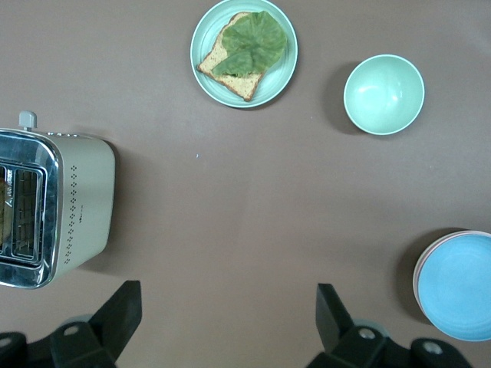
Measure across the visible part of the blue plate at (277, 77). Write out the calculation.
Physical span ≈ 19.8 cm
Opposite edges: (190, 54), (297, 54)
Span in pixels = 297 - 190 = 107 px
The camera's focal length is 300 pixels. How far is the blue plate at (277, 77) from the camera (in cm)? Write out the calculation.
Depth = focal length · physical span / span in pixels = 300 · 19.8 / 107 = 55.5 cm
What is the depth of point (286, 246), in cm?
60.5
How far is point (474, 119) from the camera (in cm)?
54.7
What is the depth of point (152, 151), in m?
0.60
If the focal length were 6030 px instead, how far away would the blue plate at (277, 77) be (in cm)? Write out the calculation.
Depth = focal length · physical span / span in pixels = 6030 · 19.8 / 107 = 1115.8 cm
